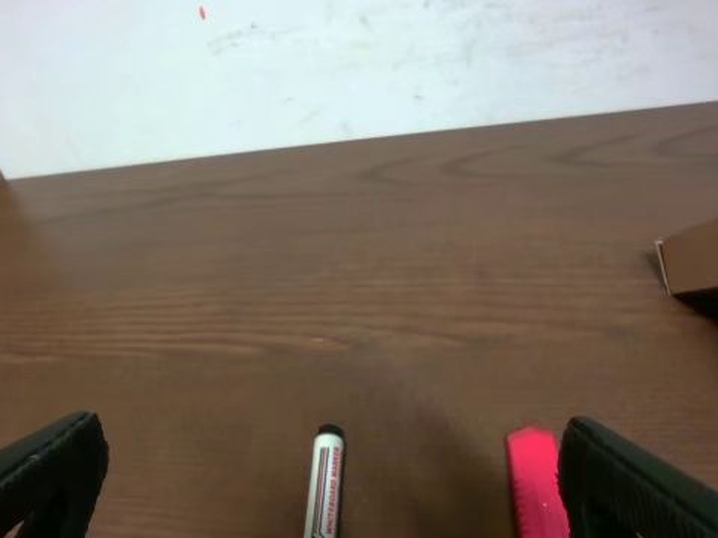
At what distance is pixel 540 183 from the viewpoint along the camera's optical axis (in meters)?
0.466

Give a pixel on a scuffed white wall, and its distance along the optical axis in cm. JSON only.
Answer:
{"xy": [367, 60], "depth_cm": 53.7}

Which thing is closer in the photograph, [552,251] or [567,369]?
[567,369]

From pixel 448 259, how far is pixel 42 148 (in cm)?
56.1

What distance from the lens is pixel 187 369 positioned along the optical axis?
0.328 m

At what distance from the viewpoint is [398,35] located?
520 millimetres

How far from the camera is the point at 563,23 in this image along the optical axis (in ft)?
1.672

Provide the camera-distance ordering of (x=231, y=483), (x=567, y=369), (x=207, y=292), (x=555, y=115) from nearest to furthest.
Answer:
(x=231, y=483) < (x=567, y=369) < (x=207, y=292) < (x=555, y=115)

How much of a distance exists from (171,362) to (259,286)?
3.66 inches

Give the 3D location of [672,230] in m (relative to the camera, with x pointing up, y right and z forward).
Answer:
(0.029, 0.240, 0.388)

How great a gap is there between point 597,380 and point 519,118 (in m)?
0.374

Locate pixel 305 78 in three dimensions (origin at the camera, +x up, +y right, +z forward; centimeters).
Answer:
(21.8, -6.2, 55.1)

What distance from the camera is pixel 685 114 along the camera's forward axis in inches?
21.38

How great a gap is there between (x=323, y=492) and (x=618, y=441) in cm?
18.0

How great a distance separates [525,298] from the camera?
0.347 m

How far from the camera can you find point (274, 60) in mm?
540

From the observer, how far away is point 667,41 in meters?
0.519

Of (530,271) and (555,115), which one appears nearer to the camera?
(530,271)
